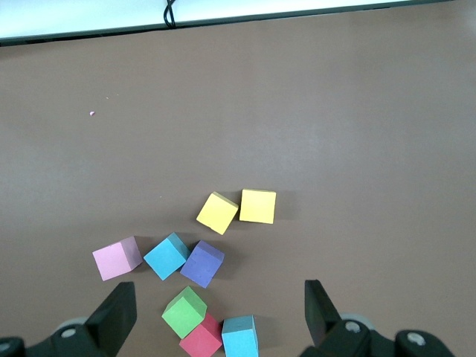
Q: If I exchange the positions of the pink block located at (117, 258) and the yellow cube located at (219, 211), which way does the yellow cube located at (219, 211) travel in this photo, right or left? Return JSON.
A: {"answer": "left"}
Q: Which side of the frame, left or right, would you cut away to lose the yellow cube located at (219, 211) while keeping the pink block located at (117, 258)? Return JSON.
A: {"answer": "right"}
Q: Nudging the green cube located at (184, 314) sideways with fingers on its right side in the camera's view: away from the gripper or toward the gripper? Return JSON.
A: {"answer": "away from the gripper"}
